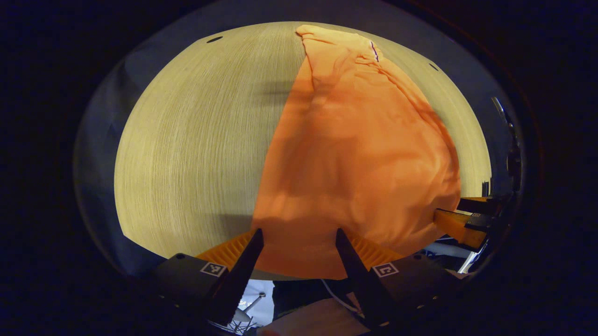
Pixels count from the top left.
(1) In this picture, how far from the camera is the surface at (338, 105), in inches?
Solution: 6.5 inches.
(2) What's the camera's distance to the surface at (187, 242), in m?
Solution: 0.132 metres.
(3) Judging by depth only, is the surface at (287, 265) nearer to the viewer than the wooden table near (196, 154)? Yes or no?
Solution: Yes.
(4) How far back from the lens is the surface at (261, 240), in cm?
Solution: 13.3 centimetres.
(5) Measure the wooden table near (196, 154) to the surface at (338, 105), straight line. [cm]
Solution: 19.0 centimetres.
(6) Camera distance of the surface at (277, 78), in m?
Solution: 0.183 metres.
